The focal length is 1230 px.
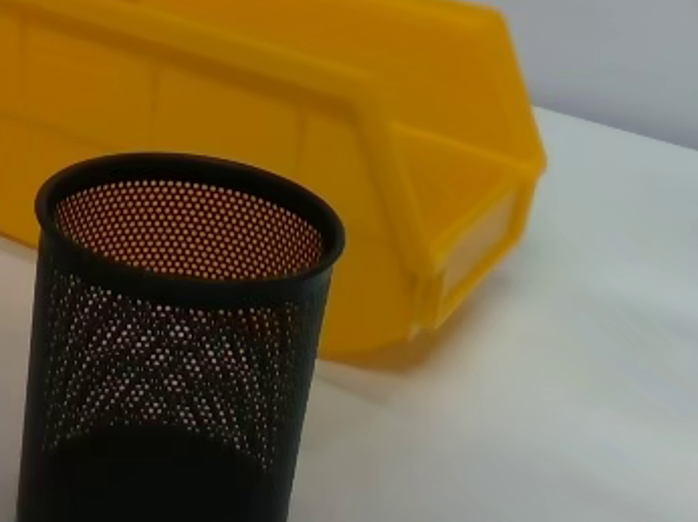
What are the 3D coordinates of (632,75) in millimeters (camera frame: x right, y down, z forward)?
(184, -121, 809)

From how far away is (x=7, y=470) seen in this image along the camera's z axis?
14.76 inches

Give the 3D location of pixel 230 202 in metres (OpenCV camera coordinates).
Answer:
(-0.035, -0.017, 0.362)

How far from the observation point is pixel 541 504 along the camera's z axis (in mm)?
410

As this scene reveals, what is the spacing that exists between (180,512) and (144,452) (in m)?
0.020

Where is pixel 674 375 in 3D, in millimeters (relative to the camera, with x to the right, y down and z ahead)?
(130, 46, 506)

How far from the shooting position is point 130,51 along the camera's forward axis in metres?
0.443

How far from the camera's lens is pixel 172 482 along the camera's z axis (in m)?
0.318

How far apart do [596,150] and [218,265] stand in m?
0.433

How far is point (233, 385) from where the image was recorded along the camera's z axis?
31.2 centimetres

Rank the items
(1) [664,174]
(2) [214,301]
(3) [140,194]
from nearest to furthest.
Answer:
(2) [214,301]
(3) [140,194]
(1) [664,174]

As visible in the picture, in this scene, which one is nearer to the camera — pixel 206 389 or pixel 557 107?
pixel 206 389

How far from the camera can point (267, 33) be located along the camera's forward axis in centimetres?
56.3

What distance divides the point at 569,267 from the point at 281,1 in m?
0.184

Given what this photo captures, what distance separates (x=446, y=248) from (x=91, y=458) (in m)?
0.167

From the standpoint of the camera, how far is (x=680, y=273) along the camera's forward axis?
0.602 m

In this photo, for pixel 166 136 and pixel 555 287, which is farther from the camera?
pixel 555 287

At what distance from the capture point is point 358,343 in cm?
45.5

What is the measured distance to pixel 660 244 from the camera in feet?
2.067

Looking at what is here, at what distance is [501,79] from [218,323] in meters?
0.265

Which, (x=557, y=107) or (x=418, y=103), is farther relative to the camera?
(x=557, y=107)

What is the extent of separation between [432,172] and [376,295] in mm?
117

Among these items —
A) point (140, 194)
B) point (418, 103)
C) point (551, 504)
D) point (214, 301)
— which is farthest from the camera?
point (418, 103)
